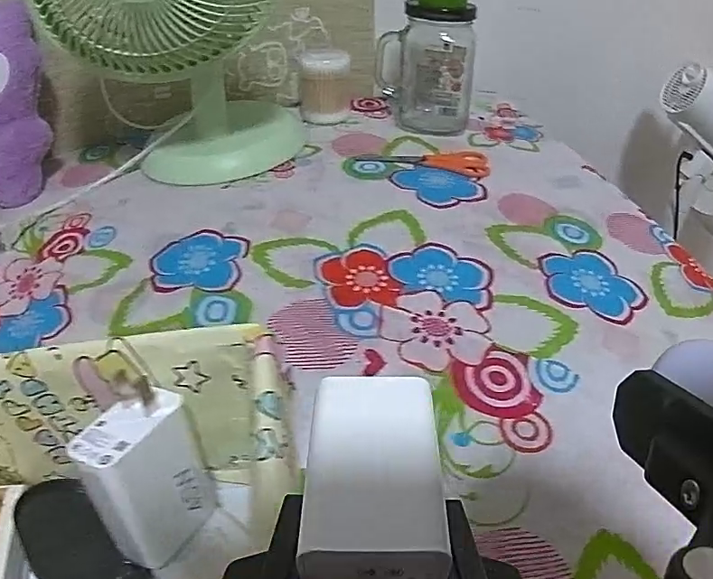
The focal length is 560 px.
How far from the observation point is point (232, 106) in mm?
599

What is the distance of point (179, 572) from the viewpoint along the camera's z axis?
7.75 inches

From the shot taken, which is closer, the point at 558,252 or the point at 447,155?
the point at 558,252

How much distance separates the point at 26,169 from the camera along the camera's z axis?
19.35 inches

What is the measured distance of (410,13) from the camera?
0.511 meters

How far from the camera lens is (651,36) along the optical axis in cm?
71.3

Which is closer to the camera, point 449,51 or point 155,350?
point 155,350

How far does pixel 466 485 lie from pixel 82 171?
20.07 inches

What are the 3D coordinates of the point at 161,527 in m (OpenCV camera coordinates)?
(-0.077, 0.090, 0.192)

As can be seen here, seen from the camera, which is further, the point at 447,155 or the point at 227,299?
the point at 447,155

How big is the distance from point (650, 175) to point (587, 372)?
0.739 metres

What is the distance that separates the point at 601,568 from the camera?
0.218 metres

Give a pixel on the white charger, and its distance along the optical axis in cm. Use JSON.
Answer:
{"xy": [372, 483], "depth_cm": 9.6}

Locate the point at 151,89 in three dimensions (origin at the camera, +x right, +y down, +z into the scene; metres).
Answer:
(-0.239, -0.241, 0.594)

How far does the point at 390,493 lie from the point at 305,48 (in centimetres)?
62.4

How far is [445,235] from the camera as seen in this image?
426 millimetres

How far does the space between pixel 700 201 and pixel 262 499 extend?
813mm

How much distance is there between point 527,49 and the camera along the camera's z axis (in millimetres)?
694
